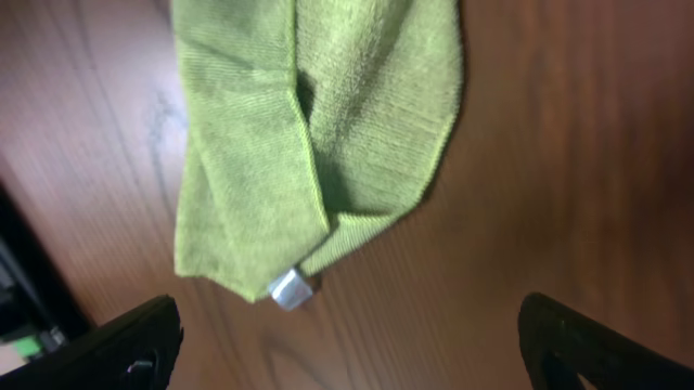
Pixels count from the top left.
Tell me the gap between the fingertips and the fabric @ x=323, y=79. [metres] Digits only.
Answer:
0.158
